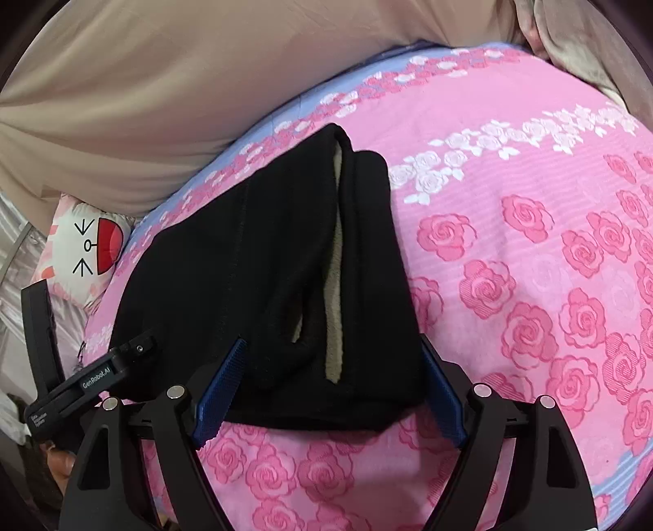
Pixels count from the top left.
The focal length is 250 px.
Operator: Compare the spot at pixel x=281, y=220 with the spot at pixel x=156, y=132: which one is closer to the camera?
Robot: spot at pixel x=281, y=220
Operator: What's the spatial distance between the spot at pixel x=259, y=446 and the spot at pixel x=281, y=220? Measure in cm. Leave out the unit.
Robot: 13.2
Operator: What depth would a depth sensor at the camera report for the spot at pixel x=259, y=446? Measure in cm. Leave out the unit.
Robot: 11.7
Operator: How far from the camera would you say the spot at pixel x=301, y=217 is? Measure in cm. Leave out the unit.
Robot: 13.3
